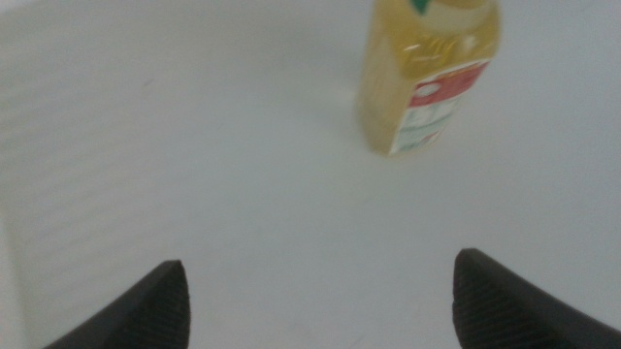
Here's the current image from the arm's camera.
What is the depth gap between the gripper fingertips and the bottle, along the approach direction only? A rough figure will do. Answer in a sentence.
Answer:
Along where the gripper points, the separation between its tips and the bottle is 12 centimetres.
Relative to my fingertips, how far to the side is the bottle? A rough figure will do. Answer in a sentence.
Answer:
Taken left-right from the claw, the bottle is located 6 centimetres right.
